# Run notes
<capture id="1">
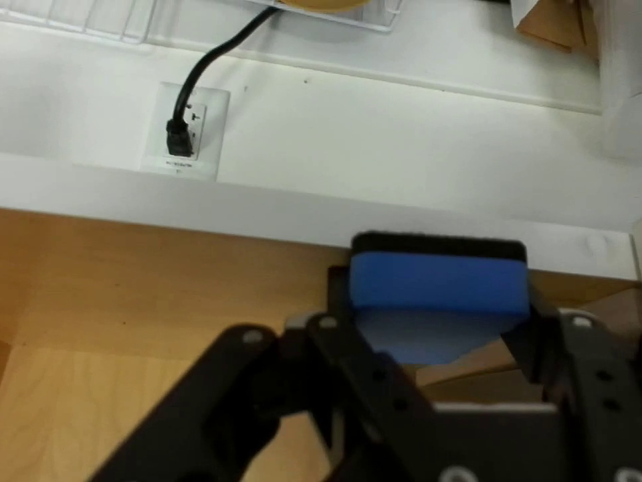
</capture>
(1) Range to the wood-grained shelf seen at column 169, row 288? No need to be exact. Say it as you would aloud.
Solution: Nine inches.
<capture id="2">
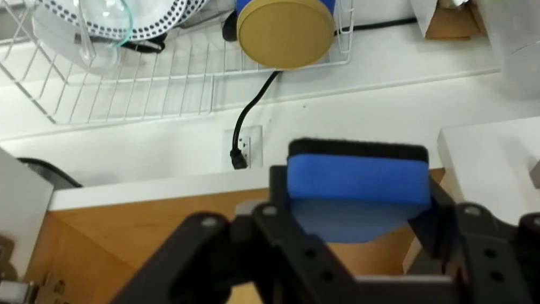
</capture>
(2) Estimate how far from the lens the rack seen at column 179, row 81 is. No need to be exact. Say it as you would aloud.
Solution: Thirty-two inches.
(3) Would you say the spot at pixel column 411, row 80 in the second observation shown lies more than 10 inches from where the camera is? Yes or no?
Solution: Yes.
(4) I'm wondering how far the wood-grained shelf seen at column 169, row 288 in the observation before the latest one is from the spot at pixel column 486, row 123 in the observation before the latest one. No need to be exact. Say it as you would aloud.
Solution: Nineteen inches.
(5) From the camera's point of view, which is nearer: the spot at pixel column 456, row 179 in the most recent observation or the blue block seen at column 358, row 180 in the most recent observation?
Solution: The blue block seen at column 358, row 180 in the most recent observation.
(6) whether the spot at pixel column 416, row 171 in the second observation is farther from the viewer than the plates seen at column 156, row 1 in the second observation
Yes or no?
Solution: No.
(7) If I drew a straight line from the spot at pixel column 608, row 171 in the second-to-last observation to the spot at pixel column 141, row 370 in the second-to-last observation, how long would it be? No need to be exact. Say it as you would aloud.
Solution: Twenty-two inches.
